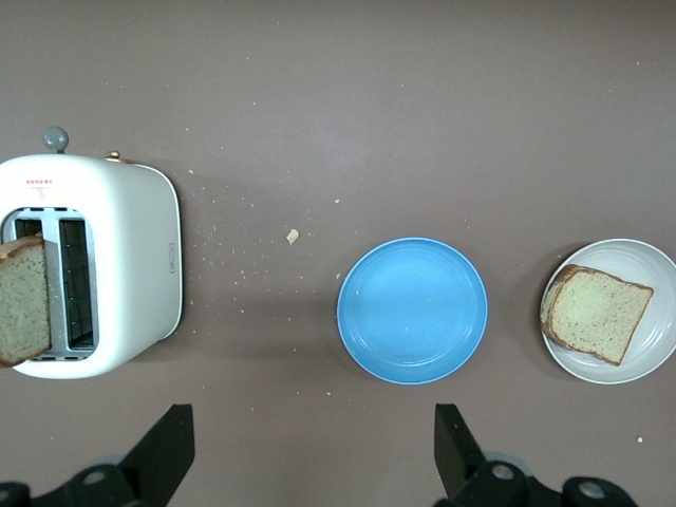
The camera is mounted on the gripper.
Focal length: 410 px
### Is the toaster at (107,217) to the gripper's left or to its right?
Left

### With 40 cm more along my pointing direction, would I still be short of the toaster?
No

### Does the blue plate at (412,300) lie closer than 60 cm to the tips of the claw?
Yes

